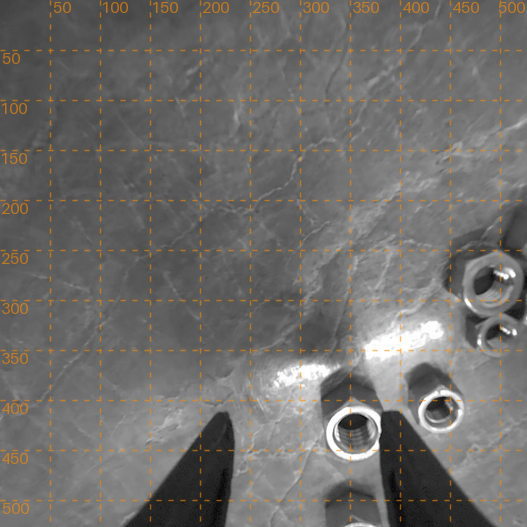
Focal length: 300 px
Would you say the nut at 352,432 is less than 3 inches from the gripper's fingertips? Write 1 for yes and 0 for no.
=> 1
